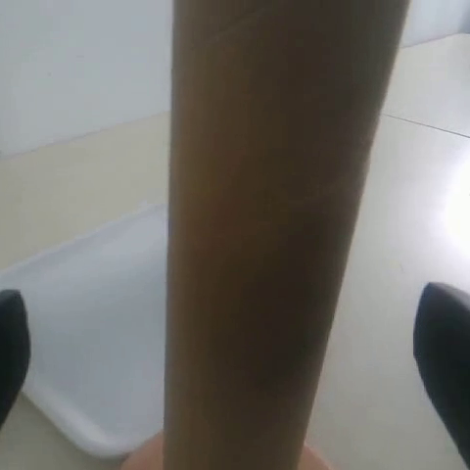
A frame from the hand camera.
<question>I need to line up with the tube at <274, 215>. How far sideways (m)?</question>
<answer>Right: 0.010m.</answer>
